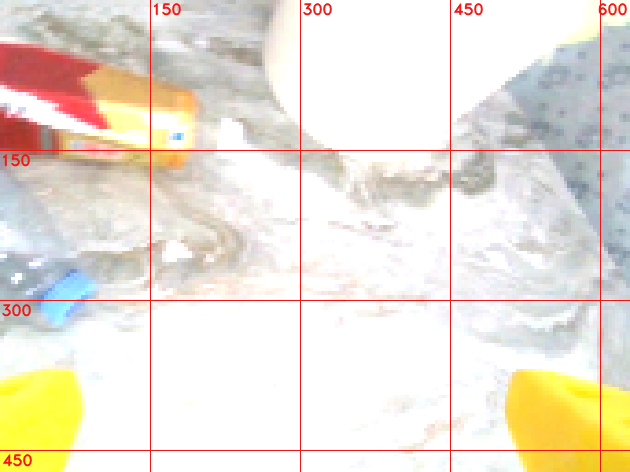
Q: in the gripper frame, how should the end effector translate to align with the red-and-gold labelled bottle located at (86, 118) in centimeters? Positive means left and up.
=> (13.9, 1.8)
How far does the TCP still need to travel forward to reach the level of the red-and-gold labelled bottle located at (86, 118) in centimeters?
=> 22.3
